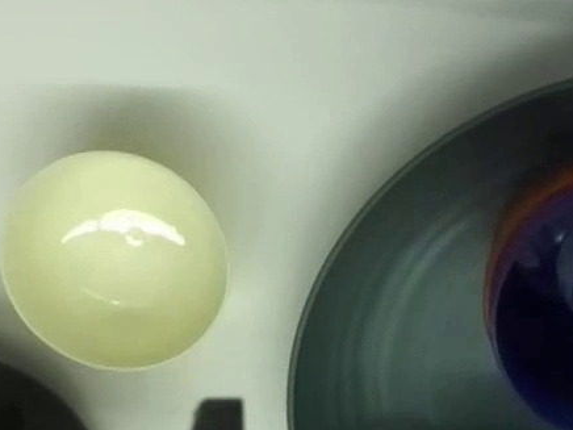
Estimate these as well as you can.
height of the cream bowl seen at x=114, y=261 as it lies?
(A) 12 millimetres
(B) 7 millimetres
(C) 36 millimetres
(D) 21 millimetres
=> C
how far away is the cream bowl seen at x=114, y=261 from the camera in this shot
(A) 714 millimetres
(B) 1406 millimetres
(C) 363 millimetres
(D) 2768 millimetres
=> C
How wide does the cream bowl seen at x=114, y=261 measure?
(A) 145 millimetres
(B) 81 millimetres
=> B
